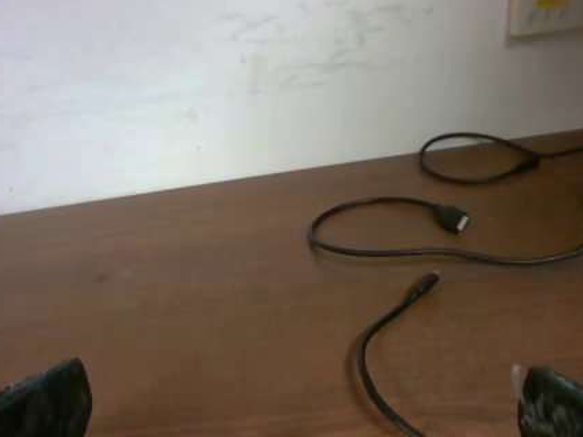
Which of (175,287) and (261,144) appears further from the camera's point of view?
(261,144)

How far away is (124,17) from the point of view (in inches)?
20.84

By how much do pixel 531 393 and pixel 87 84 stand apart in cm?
59.9

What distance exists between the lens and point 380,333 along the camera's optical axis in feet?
1.104

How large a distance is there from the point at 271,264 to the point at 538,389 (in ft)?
1.178

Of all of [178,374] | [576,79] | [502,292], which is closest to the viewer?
[178,374]

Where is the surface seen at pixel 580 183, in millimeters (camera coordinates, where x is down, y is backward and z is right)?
(-40, -492, 330)

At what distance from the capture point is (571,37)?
56.3cm

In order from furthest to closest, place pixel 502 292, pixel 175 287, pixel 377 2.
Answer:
pixel 377 2
pixel 175 287
pixel 502 292

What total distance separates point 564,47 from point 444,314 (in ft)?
1.454

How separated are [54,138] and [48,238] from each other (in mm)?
137

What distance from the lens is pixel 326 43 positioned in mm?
553

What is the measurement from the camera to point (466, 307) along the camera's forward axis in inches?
13.64

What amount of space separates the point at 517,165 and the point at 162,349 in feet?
1.531

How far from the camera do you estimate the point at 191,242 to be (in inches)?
19.61

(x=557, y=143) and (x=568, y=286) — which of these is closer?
(x=568, y=286)

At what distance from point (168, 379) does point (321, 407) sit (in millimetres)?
116

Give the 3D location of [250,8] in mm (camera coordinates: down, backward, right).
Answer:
(-249, -532, -47)

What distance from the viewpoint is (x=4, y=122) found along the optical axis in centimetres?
58.2

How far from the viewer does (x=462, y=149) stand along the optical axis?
2.029 feet

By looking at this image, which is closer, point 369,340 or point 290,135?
point 369,340

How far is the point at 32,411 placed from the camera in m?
0.077

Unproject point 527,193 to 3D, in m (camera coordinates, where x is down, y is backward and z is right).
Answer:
(-0.029, -0.491, 0.266)
